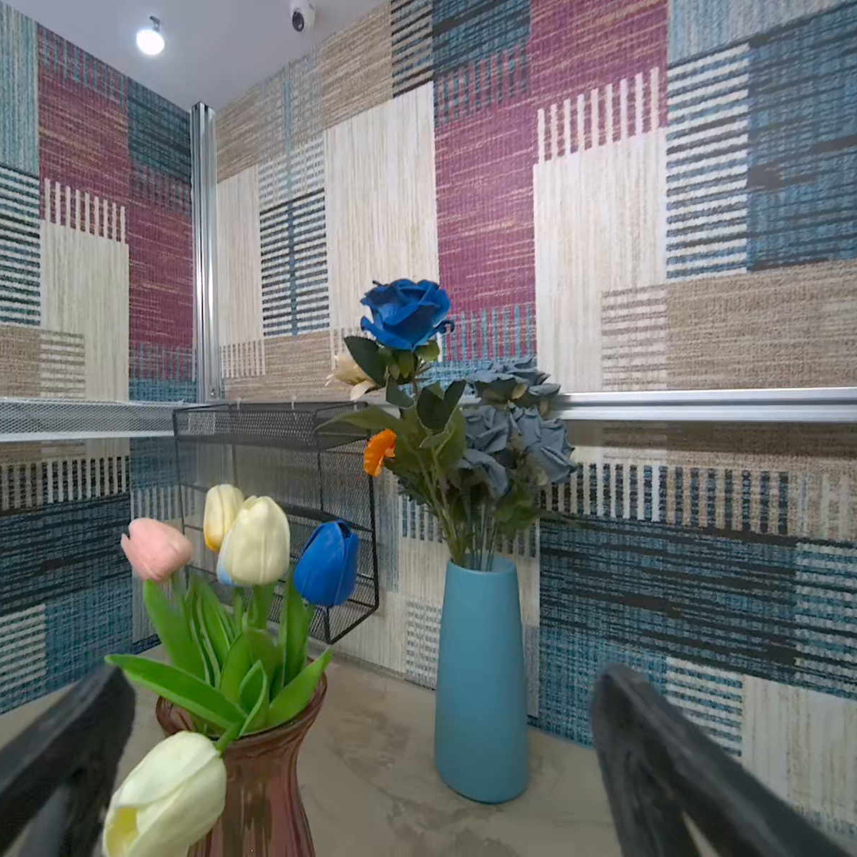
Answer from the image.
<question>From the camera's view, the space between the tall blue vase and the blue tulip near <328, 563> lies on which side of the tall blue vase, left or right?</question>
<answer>Left.</answer>
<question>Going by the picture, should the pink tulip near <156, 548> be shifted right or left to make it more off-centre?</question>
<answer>Left.</answer>
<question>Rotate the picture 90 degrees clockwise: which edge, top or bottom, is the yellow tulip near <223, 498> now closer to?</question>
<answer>Top.</answer>
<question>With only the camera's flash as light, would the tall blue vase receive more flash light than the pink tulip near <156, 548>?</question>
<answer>No.</answer>
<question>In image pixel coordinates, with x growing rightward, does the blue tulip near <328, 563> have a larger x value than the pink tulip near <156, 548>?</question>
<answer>Yes.</answer>
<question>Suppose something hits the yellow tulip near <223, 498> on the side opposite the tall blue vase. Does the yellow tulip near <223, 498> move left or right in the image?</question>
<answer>Right.</answer>
